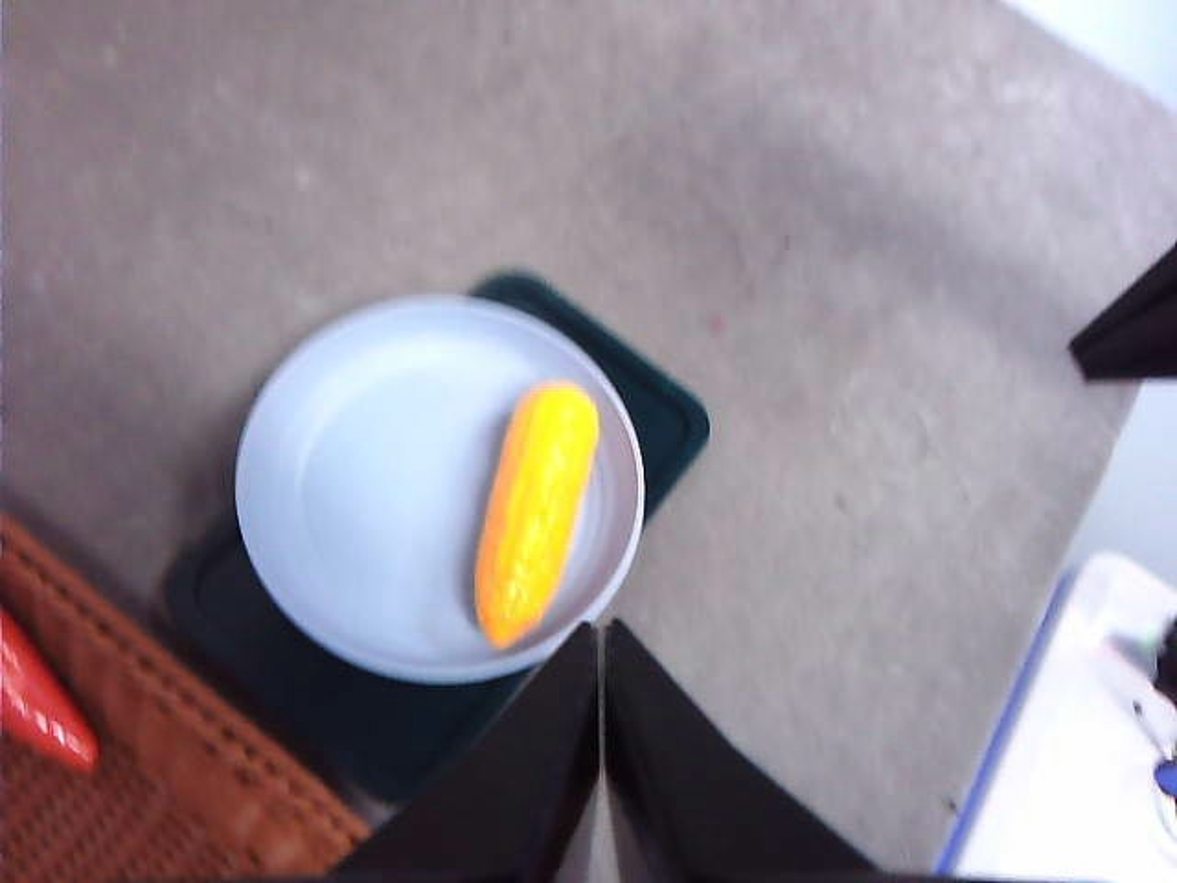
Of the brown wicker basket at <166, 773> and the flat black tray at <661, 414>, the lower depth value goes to the brown wicker basket.
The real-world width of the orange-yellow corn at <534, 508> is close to 4.9 cm.
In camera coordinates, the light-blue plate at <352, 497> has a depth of 44.2 cm.
